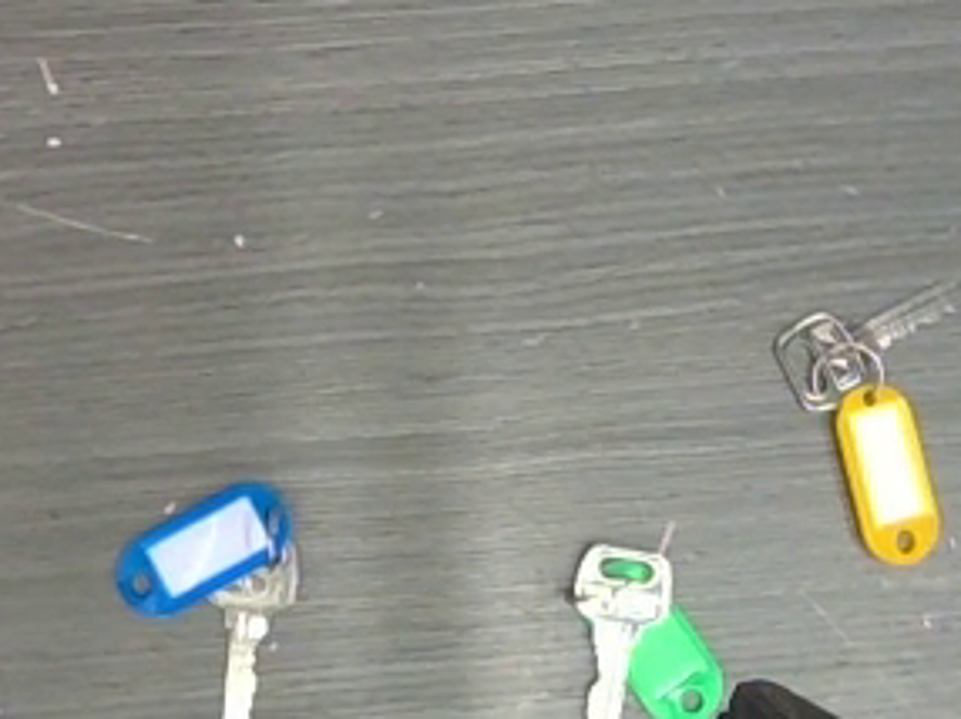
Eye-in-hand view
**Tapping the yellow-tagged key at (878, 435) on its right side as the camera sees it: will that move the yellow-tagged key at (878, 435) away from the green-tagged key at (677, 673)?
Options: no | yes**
no

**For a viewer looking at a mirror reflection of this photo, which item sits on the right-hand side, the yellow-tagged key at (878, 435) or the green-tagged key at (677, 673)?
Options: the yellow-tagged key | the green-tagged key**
the green-tagged key

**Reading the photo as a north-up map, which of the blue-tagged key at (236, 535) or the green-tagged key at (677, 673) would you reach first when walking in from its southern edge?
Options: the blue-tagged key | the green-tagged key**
the green-tagged key

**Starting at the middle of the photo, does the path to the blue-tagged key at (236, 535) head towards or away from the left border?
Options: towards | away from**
towards

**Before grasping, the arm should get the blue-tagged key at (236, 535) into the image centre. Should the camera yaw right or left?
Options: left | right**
left

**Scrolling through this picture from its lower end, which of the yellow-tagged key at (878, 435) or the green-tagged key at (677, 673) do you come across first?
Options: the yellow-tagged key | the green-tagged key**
the green-tagged key

